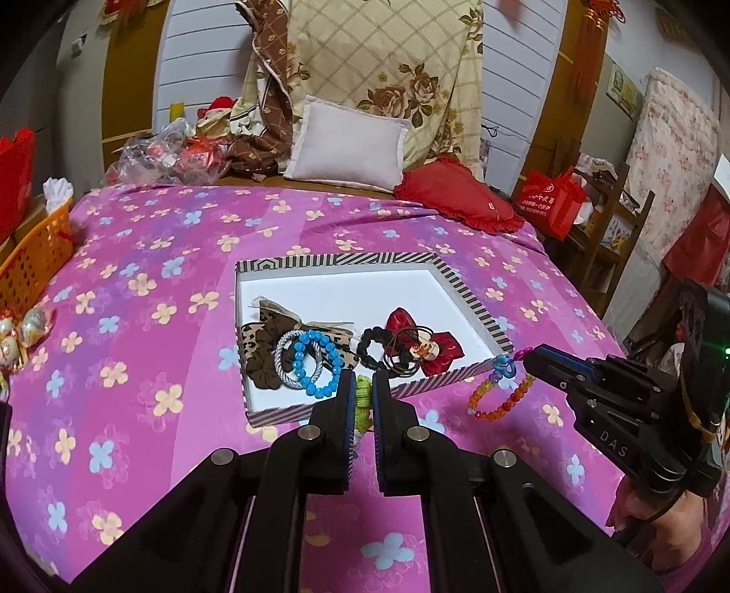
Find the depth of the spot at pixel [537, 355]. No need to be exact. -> Roughly 7 in.
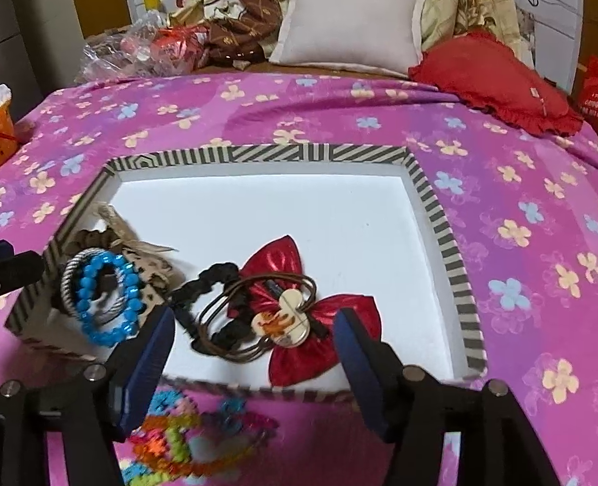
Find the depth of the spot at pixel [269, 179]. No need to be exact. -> Roughly 12 in.
